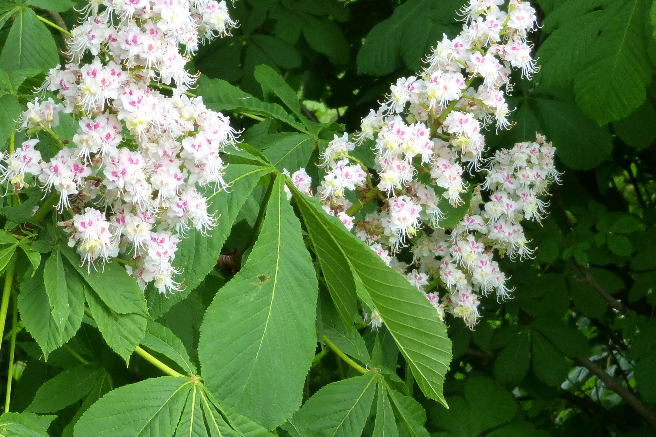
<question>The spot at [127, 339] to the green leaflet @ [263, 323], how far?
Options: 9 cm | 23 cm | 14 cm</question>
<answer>9 cm</answer>
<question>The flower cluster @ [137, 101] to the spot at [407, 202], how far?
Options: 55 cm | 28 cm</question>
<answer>28 cm</answer>
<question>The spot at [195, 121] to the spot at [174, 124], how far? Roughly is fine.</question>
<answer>2 cm</answer>
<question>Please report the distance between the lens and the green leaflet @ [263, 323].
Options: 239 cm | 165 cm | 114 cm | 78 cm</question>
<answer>78 cm</answer>
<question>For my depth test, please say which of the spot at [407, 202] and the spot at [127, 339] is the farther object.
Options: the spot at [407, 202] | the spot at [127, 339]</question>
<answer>the spot at [407, 202]</answer>
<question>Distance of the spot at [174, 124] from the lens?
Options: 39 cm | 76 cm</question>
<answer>76 cm</answer>
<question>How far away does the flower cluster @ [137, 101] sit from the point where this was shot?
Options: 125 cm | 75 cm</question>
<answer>75 cm</answer>
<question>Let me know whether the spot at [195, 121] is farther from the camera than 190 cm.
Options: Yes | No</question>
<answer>No</answer>
